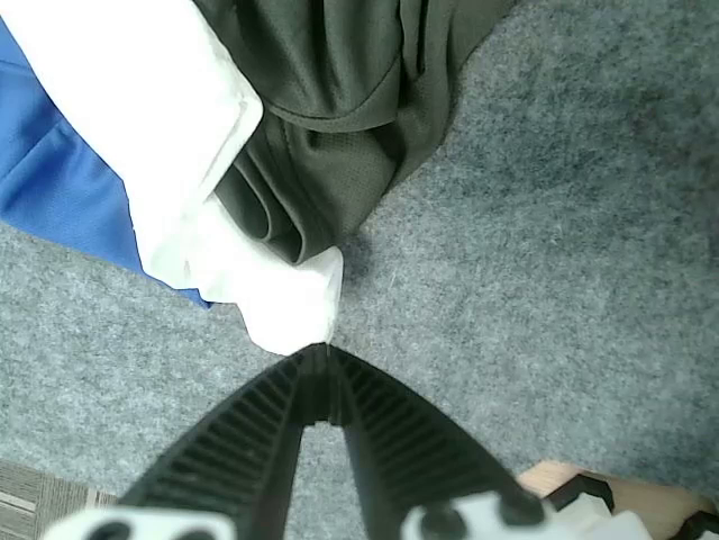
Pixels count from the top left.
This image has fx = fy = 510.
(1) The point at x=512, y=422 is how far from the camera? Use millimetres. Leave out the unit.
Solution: 222
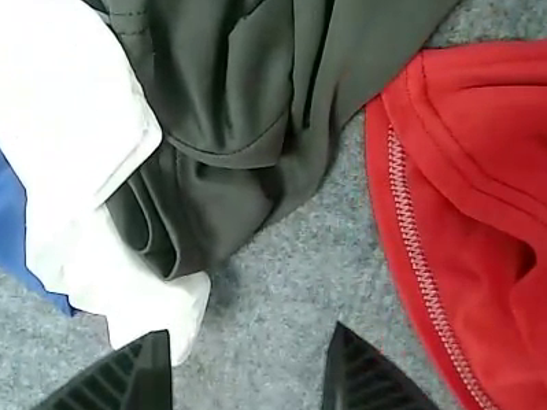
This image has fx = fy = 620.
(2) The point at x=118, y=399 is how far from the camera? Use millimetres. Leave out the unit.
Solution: 104
